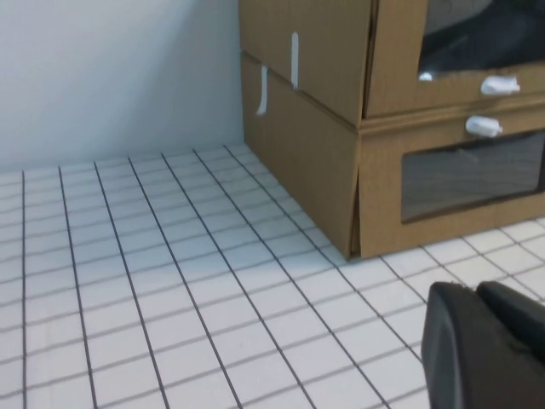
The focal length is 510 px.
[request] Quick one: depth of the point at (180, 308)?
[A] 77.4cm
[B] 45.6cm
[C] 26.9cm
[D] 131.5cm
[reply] [B] 45.6cm
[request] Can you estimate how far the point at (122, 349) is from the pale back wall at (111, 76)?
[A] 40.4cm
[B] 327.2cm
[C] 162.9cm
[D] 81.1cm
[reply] [A] 40.4cm
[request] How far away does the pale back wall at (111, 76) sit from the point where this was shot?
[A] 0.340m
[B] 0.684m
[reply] [B] 0.684m
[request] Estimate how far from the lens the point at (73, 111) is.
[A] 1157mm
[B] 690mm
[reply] [B] 690mm
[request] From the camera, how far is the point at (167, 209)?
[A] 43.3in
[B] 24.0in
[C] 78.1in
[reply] [B] 24.0in
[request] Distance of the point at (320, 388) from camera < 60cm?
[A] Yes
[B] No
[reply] [A] Yes
